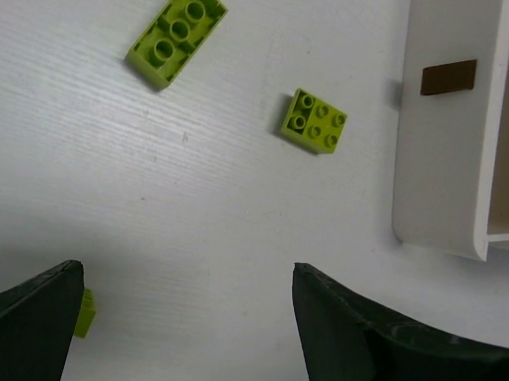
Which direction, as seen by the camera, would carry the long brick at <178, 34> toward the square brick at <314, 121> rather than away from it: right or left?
right
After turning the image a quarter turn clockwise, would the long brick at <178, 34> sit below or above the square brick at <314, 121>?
above
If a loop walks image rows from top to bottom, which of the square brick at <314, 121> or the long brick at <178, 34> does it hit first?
the long brick
